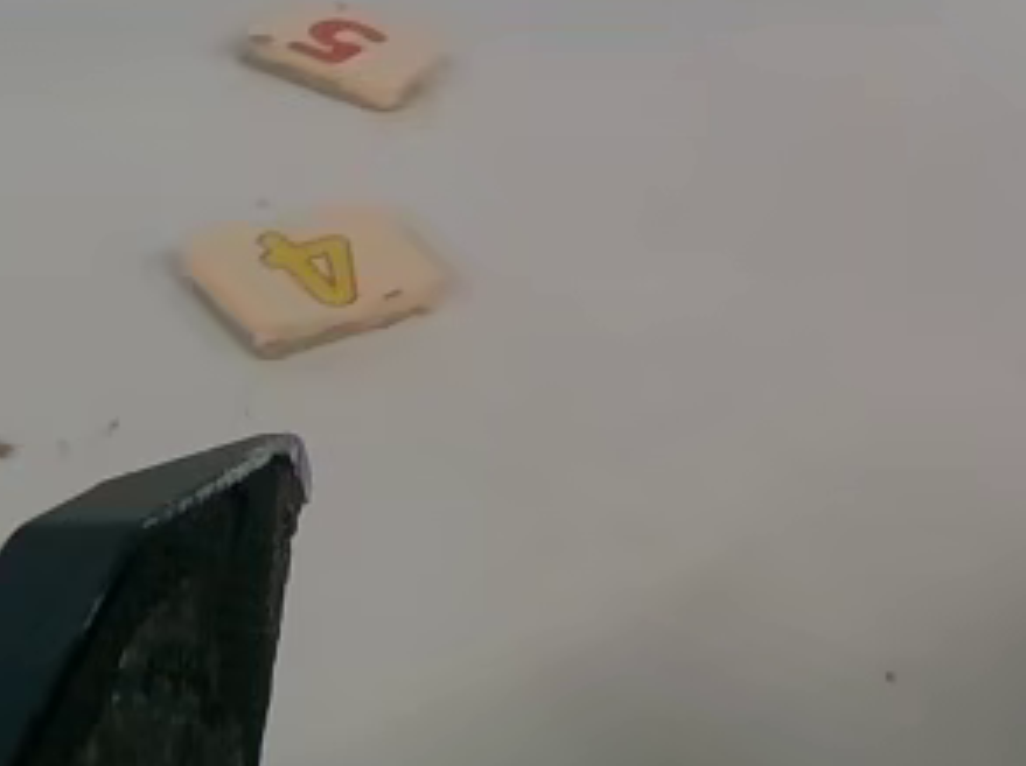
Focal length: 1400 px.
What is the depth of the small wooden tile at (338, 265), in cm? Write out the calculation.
Physical span ≈ 3.6 cm
Opposite edges: (211, 301), (417, 243)
Span in the image = sqrt((417 - 211)^2 + (301 - 243)^2) = 214 px
Distance from the camera = focal length * physical span / span in the image = 1400 * 3.6 / 214 = 23.6 cm
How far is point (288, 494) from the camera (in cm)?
9.8
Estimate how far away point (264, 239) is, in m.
0.230
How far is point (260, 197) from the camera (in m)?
0.246
